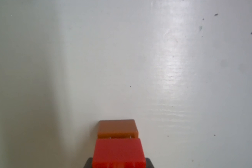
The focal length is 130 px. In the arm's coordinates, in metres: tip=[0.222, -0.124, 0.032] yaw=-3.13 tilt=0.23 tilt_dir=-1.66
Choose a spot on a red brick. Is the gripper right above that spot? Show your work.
Red brick: pixel (118, 152)
Spot straight below the gripper: (118, 164)
Offset right in the picture: about -0.001 m
Offset up in the picture: about 0.019 m
Picture right, in the arm's axes = (cos(yaw), sin(yaw)) = (cos(-3.13), sin(-3.13)) = (-1.000, -0.012)
Picture up, in the arm's axes = (-sin(yaw), cos(yaw)) = (0.012, -1.000)
Move = offset right * picture right + offset up * picture up = -0.001 * (-1.000, -0.012) + 0.019 * (0.012, -1.000) = (0.001, -0.019) m
Target = tip + move = (0.222, -0.124) + (0.001, -0.019) = (0.223, -0.143) m
Distance to move = sqrt(0.001^2 + (-0.019)^2) = 0.019 m
Lined up (within 0.02 m)? 0.019 < 0.02, so yes
